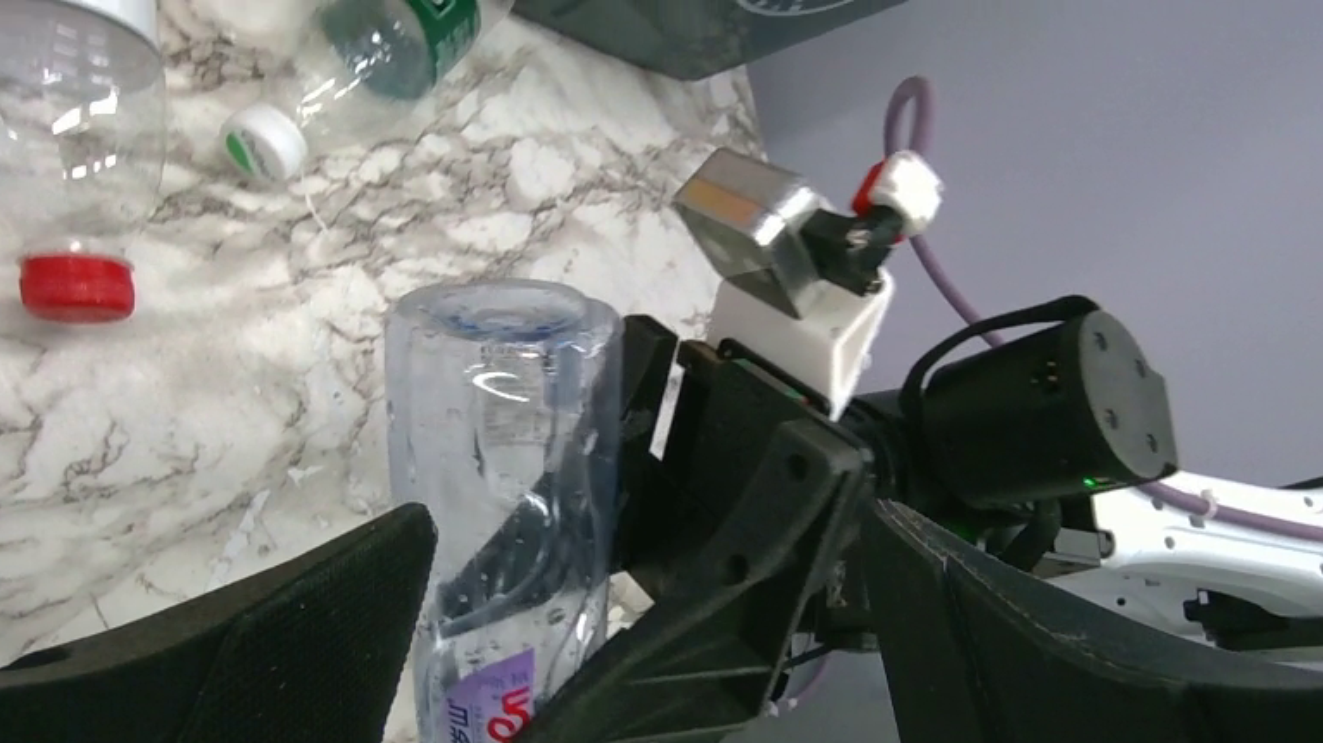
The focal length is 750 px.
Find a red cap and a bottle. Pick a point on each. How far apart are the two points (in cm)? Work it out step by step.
Red cap: pixel (78, 292), depth ≈ 26.0 cm
Bottle: pixel (504, 361), depth ≈ 16.3 cm
Offset in the image plane ≈ 17.7 cm
Depth offset = 26.0 - 16.3 = 9.7 cm
Straight-line distance = sqrt(offset in the image plane^2 + depth offset^2) = sqrt(17.7^2 + 9.7^2) = 20.2 cm
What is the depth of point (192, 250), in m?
0.333
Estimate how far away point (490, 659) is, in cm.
19.1
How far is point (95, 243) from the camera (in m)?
0.302
